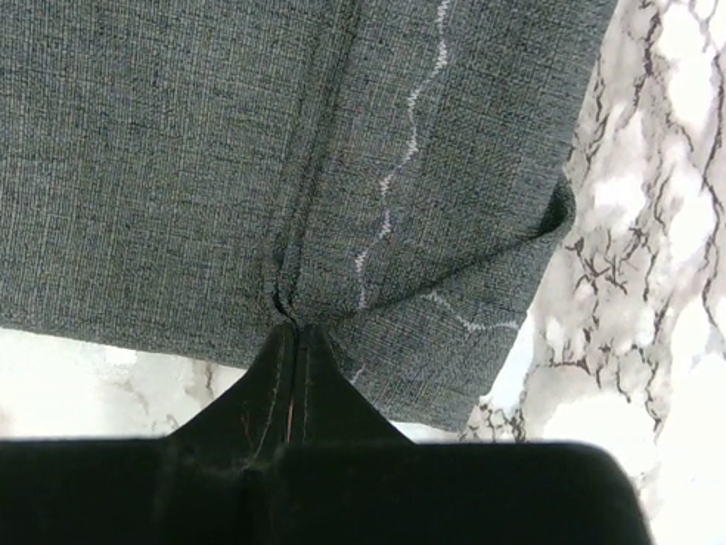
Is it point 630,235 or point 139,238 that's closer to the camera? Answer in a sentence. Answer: Point 139,238 is closest.
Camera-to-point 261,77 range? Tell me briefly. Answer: Roughly 145 millimetres.
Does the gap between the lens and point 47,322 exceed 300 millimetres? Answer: no
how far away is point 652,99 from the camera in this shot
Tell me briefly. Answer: 166 millimetres.
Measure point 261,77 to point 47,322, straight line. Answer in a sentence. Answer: My estimate is 92 millimetres.
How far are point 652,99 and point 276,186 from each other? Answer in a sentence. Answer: The distance is about 108 millimetres.
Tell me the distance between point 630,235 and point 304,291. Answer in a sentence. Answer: The distance is about 101 millimetres.
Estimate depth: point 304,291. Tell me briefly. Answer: Around 161 millimetres.
